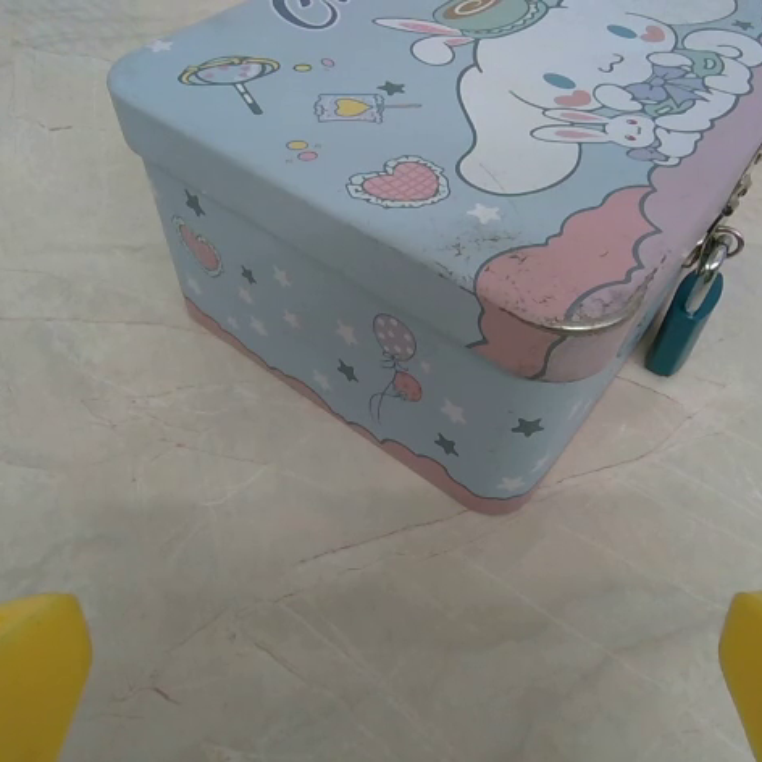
How far across, left or right, is the tiny blue padlock @ [686, 323] from the jaws? Round it. Write numbers in words.
Right three inches
Fingertips to the pale blue cartoon-printed tin @ [439, 210]: how far? Round it. Write numbers in words.
Three inches
